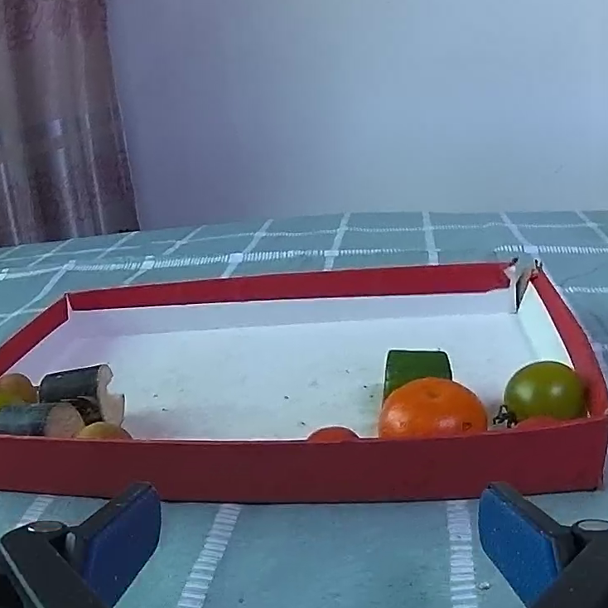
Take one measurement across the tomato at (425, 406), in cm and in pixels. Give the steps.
Physical size ~ 4.1 cm
Edges: (380, 410), (481, 402)
Size in the image = sqrt((481 - 380)**2 + (410 - 402)**2) = 101 px
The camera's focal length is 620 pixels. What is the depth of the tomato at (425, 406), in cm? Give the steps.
Depth = focal length * physical size / size in the image = 620 * 4.1 / 101 = 25.2 cm
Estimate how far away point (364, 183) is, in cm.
121.6
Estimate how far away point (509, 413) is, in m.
0.26
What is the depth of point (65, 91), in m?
1.23
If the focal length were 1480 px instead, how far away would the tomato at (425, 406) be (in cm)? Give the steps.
Depth = focal length * physical size / size in the image = 1480 * 4.1 / 101 = 60.1 cm
